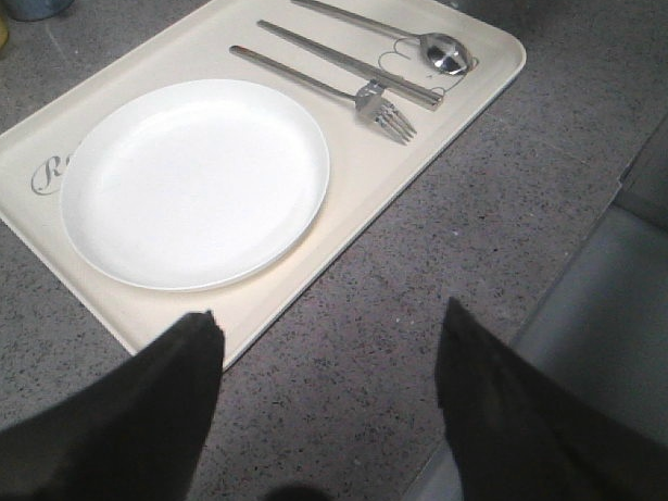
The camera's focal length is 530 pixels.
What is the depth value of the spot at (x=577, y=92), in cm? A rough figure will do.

That's 42 cm.

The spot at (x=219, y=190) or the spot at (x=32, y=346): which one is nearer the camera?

The spot at (x=32, y=346) is the nearer one.

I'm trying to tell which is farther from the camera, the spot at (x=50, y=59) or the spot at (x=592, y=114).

The spot at (x=50, y=59) is more distant.

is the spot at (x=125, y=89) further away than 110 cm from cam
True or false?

False.

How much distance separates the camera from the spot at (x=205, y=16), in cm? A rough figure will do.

Roughly 48 cm from the viewpoint.

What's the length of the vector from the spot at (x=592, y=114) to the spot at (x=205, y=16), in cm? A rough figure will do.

Roughly 34 cm.

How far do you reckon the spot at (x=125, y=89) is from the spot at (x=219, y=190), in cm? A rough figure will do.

roughly 15 cm

